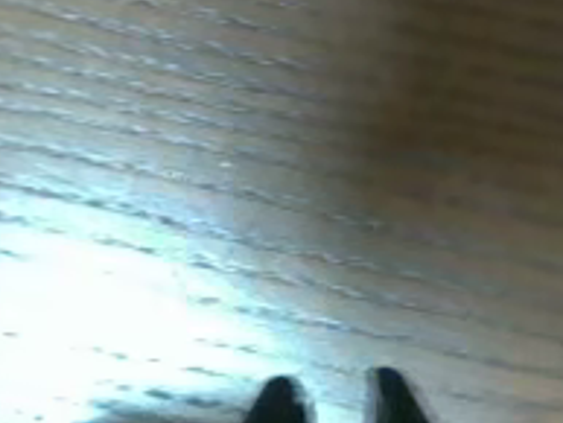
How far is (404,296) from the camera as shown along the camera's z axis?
0.138 m

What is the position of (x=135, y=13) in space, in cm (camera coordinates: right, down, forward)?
(-2.1, -2.9, 13.4)

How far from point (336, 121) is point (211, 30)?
0.022 meters

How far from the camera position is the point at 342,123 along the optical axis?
0.441 ft

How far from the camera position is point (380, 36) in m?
0.132

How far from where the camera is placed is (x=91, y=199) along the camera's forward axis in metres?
0.140

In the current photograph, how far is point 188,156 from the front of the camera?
0.137 meters

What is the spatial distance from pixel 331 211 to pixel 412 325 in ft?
0.067

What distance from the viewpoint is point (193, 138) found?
13.7 cm

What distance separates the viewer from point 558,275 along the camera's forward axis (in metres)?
0.136

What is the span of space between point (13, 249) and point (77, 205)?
0.012 meters

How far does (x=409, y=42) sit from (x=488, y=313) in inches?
1.60

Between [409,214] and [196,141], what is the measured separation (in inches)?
1.27

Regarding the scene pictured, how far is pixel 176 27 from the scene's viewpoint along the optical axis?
0.440ft

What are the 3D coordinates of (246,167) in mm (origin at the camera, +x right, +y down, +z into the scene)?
(-5, -7, 137)

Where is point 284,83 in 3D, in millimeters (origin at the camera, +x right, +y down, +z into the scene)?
(0, -19, 134)

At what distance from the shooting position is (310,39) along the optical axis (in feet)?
0.435
